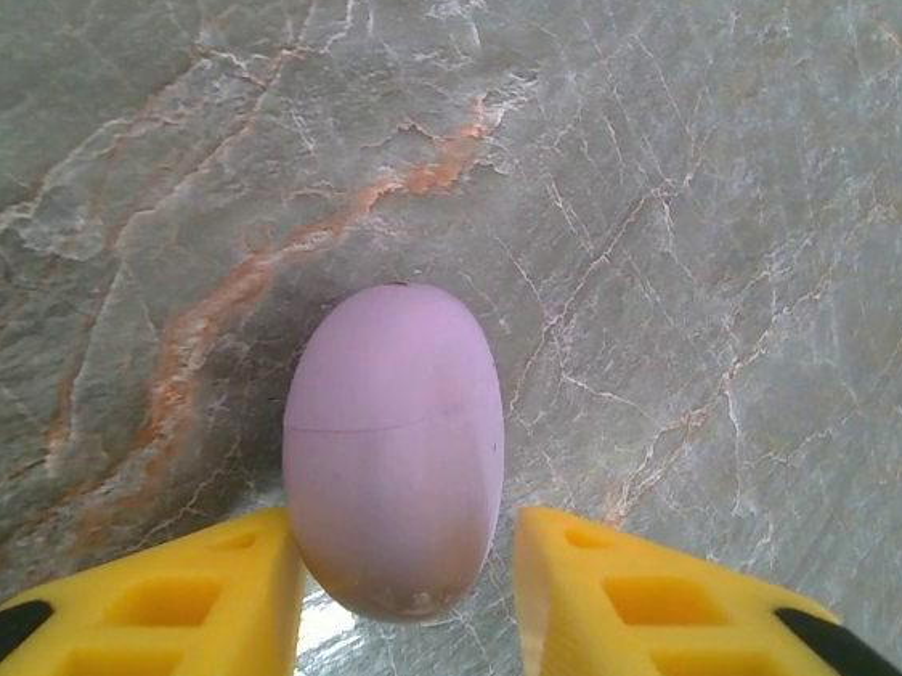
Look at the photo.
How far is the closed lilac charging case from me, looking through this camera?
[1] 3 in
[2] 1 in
1
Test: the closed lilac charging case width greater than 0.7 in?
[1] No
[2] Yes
2
